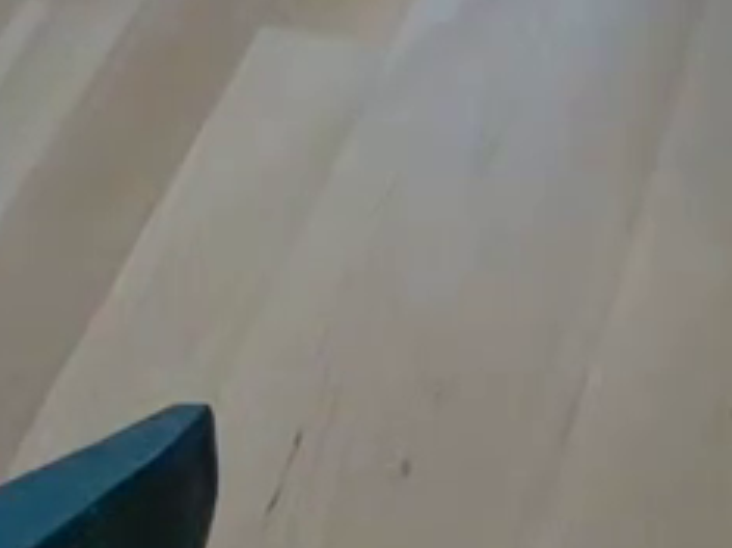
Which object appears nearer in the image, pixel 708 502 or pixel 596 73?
pixel 708 502

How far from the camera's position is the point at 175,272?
0.297 meters

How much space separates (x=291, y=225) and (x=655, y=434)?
0.394 feet

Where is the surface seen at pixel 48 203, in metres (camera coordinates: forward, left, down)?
(0.320, 0.096, -0.021)

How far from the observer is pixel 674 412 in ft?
0.803

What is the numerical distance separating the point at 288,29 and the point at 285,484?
0.157 meters

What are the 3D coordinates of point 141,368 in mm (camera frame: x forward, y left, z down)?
(283, 60, 26)

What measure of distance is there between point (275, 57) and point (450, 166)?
7.6 centimetres

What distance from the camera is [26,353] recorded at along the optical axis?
293mm

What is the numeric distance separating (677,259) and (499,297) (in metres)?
0.049

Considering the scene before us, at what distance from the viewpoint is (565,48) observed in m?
0.311

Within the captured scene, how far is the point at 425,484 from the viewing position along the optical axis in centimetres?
24.9

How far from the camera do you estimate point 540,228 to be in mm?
279

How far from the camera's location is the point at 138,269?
0.300 m

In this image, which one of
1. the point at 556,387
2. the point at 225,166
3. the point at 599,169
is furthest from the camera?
the point at 225,166

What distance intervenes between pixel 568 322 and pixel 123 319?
0.125m

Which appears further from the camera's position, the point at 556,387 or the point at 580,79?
the point at 580,79

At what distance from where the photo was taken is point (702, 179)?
277 millimetres

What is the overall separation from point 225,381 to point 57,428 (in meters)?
0.047

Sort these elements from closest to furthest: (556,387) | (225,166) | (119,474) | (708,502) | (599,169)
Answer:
(119,474) → (708,502) → (556,387) → (599,169) → (225,166)

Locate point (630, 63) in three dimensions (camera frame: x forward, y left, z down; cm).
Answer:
(30.3, -8.1, -6.4)

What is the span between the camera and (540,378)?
257mm
